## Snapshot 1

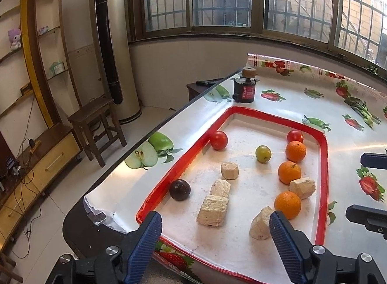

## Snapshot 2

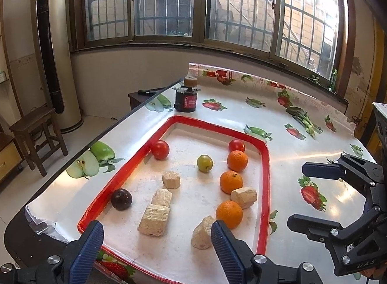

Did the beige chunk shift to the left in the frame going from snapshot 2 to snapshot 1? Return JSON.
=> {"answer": "no"}
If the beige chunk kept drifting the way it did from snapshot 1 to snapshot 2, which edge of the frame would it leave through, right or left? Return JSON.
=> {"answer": "left"}
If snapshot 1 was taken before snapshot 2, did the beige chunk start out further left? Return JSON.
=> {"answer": "no"}
